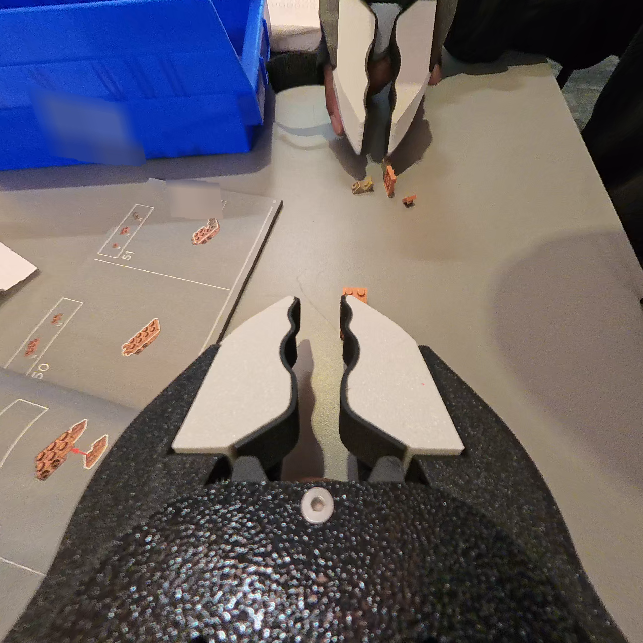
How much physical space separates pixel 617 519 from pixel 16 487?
271mm

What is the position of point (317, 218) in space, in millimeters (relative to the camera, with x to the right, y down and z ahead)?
(-3, -84, 219)

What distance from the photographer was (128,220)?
22.4 cm

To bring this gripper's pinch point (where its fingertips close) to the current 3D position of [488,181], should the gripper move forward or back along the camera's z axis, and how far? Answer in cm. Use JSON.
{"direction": "forward", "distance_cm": 8.5}

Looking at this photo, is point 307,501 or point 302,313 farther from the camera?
point 302,313

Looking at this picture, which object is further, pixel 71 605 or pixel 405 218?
pixel 405 218

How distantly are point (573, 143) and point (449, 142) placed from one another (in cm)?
10.9

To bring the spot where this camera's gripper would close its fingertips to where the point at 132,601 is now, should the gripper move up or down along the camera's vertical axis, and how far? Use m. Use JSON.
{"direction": "down", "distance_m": 0.051}

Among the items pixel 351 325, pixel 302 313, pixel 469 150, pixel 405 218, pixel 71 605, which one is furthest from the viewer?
pixel 469 150

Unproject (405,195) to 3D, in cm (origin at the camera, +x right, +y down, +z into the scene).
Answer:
(7.1, -10.6, 22.6)

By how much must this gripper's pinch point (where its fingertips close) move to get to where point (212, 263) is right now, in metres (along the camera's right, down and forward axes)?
(-0.080, -0.033, 0.057)

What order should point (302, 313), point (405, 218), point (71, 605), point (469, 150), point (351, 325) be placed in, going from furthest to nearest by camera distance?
point (469, 150)
point (405, 218)
point (302, 313)
point (351, 325)
point (71, 605)

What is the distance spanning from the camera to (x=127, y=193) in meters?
0.24

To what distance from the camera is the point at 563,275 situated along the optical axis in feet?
0.61

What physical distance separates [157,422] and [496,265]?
0.22 metres

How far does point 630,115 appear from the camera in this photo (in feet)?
0.68

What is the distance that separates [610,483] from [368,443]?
0.16 metres

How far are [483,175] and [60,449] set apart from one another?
1.087ft

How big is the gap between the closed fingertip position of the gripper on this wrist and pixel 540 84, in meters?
0.36

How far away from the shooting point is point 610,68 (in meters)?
1.39

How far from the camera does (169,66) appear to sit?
19.0 centimetres

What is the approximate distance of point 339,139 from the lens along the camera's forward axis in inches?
10.28

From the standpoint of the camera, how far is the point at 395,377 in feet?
0.27

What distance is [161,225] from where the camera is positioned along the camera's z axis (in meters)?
0.22

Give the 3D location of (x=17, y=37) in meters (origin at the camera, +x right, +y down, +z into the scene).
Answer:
(-0.193, -0.181, 0.172)

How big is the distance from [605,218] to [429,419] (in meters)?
0.26

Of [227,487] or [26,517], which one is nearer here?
[227,487]
